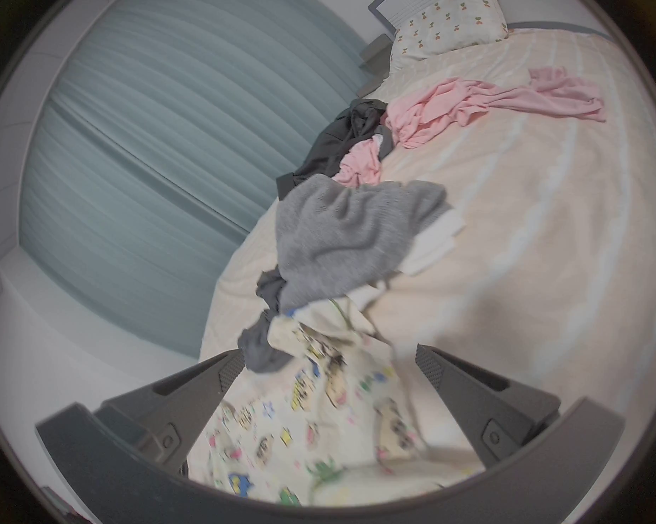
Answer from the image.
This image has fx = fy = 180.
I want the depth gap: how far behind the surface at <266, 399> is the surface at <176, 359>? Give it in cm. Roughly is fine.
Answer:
126 cm
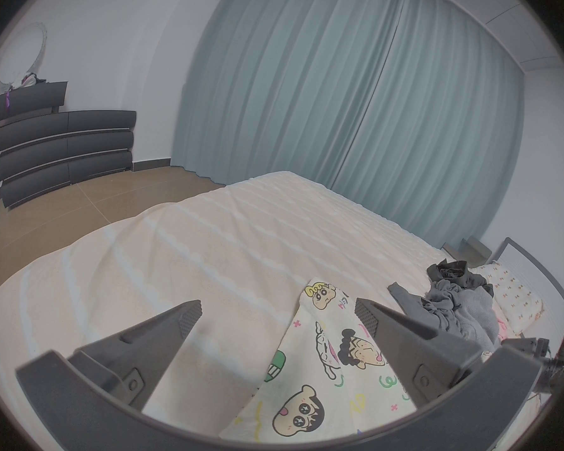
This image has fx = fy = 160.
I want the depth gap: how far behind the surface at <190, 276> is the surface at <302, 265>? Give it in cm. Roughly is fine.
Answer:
10 cm
